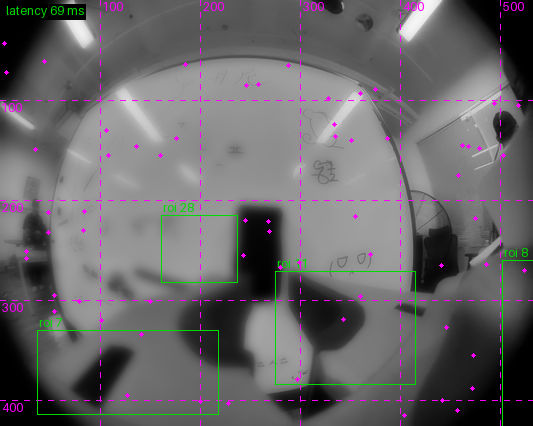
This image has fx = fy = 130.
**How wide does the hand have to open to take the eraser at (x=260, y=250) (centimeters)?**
5.1 cm

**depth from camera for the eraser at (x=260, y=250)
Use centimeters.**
13.0 cm

